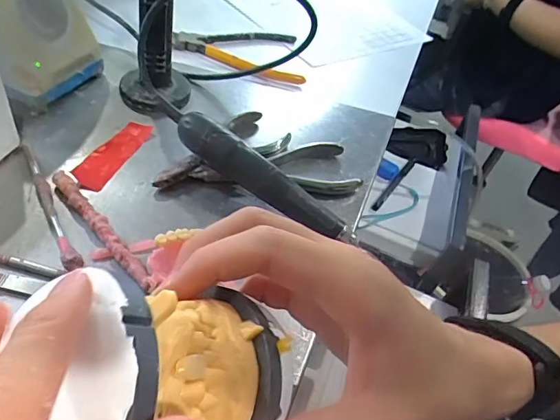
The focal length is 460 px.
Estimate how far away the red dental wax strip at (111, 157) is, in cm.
34.3
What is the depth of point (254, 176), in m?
0.309
